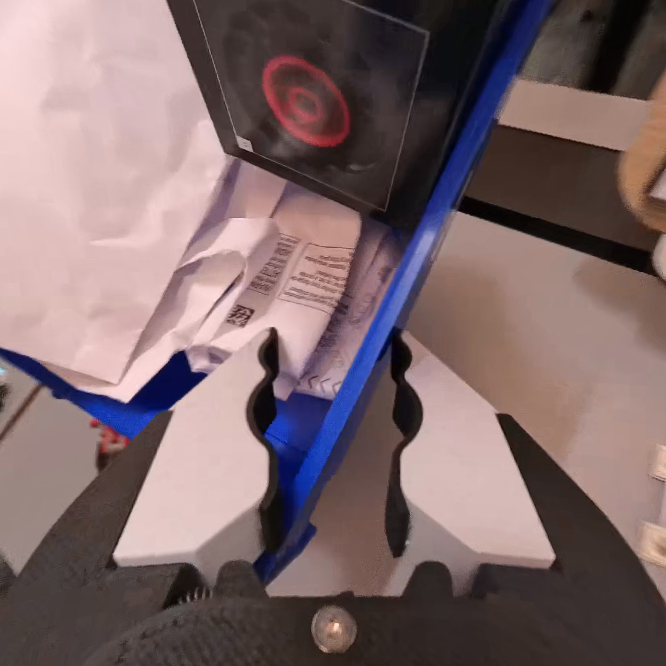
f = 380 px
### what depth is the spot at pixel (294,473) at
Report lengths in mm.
about 175 mm

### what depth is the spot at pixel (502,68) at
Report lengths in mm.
about 107 mm

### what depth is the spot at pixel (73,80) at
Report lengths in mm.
about 140 mm

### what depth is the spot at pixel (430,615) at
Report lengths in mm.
about 48 mm

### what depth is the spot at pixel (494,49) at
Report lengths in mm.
about 101 mm

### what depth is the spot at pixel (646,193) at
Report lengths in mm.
about 251 mm

